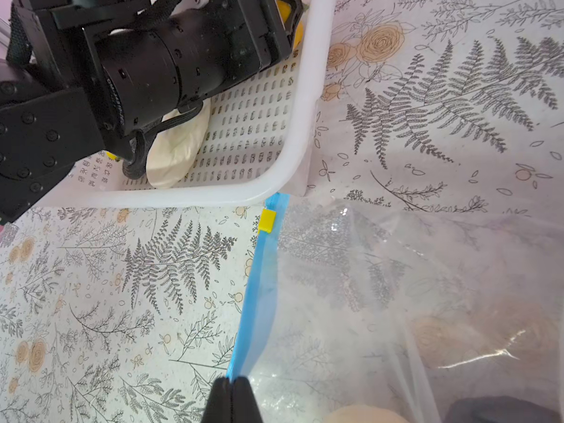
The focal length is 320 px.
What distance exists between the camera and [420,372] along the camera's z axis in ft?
0.701

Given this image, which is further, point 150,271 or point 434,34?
point 150,271

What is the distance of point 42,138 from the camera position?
0.476ft

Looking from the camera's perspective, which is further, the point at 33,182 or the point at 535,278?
the point at 535,278

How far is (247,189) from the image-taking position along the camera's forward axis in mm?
183

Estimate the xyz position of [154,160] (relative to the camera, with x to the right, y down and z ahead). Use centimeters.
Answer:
(-13.4, -4.9, 31.3)

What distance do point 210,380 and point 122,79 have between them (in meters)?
0.230

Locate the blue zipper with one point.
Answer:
[262,285]

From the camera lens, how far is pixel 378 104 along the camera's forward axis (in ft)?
0.950

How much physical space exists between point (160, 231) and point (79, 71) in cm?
21.5

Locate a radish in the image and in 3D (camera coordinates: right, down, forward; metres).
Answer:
[176, 148], at (-0.111, -0.062, 0.318)

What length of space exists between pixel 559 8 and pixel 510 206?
142 millimetres

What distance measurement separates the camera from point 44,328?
37.9 centimetres

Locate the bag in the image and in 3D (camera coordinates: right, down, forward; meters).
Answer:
(371,285), at (0.063, 0.050, 0.242)

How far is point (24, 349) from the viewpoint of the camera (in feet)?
1.253

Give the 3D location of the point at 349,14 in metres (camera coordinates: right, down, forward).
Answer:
(0.065, -0.186, 0.337)

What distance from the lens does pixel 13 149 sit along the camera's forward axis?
0.137 meters

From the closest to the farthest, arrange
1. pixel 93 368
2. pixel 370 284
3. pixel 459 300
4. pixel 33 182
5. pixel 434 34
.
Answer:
pixel 33 182 < pixel 459 300 < pixel 370 284 < pixel 434 34 < pixel 93 368

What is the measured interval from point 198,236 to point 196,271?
0.035m

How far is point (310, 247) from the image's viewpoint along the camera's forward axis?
10.65 inches
